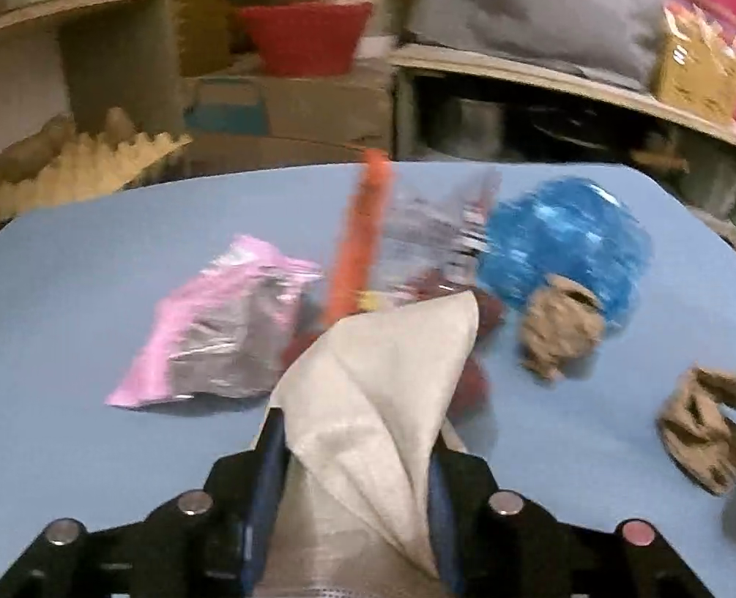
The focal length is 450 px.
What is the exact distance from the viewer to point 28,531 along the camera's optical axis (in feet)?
0.446

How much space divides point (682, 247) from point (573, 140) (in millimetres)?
475

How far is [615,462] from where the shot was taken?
178mm

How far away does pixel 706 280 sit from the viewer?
0.293m

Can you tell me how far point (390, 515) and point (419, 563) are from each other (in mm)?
13

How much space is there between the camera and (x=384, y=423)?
107 mm

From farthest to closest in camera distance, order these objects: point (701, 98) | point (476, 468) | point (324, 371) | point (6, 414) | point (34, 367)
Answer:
point (701, 98) → point (34, 367) → point (6, 414) → point (324, 371) → point (476, 468)

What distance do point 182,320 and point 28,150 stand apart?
614 millimetres

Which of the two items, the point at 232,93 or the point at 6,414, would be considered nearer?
the point at 6,414

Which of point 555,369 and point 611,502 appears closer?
point 611,502

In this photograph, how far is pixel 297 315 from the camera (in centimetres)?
22.6

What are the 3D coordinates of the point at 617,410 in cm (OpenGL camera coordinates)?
(12.8, -5.6, -20.1)

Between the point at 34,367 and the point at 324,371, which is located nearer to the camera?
the point at 324,371

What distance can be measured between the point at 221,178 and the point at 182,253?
0.378ft

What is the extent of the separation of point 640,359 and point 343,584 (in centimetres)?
22.1

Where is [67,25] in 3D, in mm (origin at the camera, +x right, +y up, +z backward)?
(-538, 499, -568)

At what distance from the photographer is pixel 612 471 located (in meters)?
0.173

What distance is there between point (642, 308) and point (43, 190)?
2.357ft

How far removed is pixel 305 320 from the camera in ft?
0.780

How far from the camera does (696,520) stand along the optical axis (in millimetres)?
147

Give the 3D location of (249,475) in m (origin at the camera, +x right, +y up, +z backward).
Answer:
(-0.024, -0.035, -0.083)

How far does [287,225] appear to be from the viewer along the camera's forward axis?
12.83 inches

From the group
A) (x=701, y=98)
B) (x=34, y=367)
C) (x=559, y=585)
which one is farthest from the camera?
(x=701, y=98)
